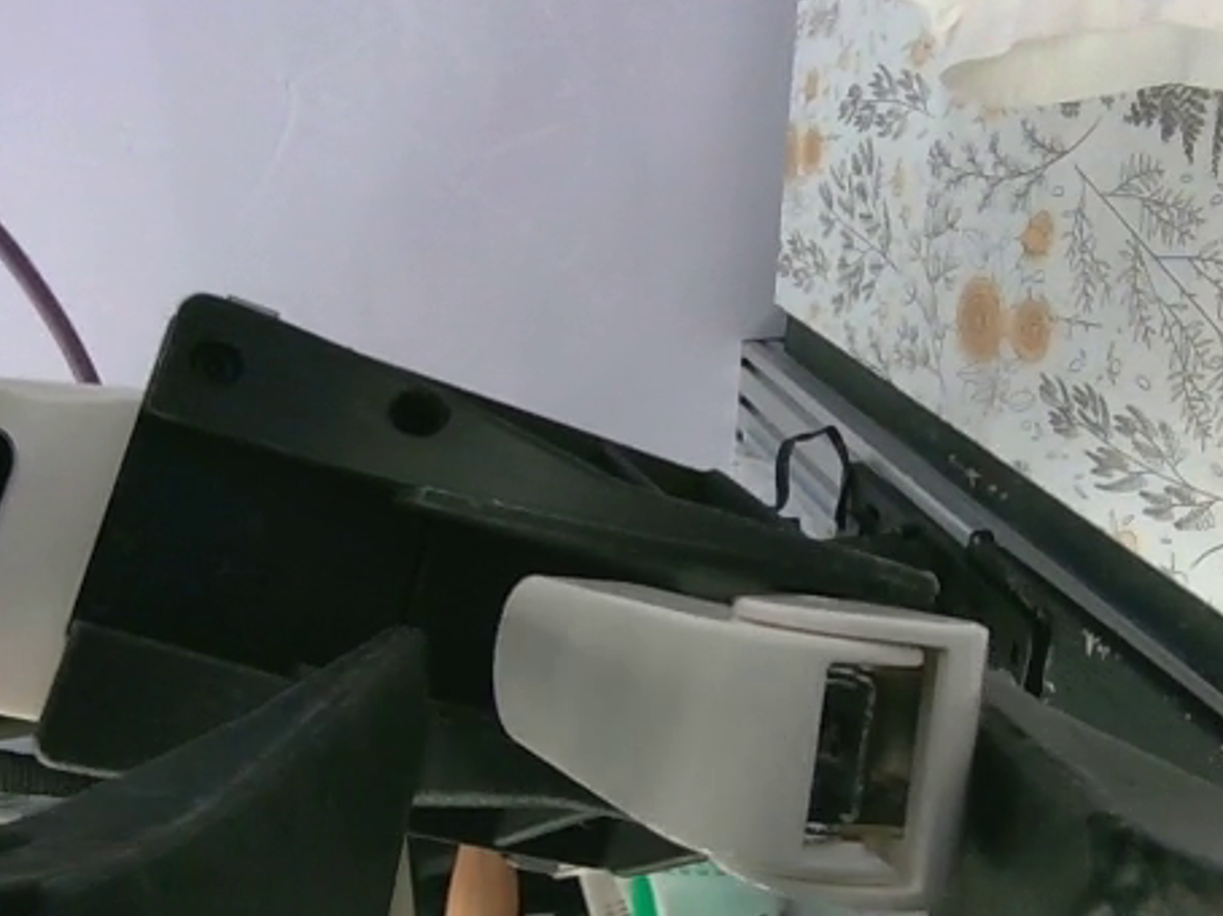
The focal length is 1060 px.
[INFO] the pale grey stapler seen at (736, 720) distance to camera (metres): 0.10
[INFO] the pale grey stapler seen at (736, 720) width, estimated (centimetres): 3
